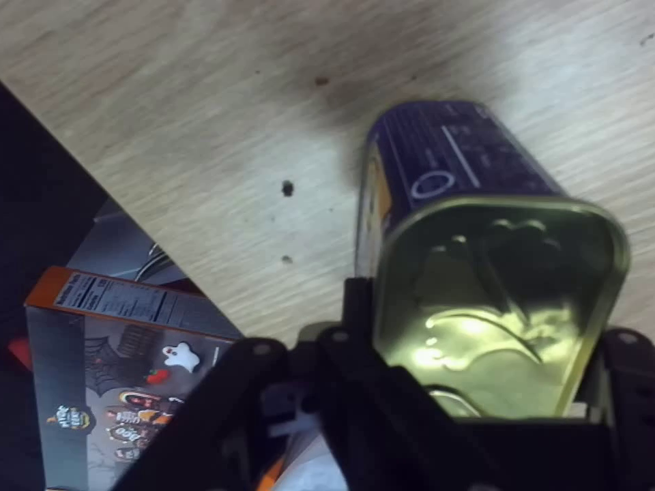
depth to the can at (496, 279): 113 millimetres
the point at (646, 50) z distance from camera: 150 millimetres
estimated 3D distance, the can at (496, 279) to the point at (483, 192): 21 millimetres
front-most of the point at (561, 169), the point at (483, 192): the point at (483, 192)
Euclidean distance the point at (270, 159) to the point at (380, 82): 46 millimetres
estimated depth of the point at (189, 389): 454 millimetres
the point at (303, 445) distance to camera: 503 millimetres
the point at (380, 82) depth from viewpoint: 158 millimetres
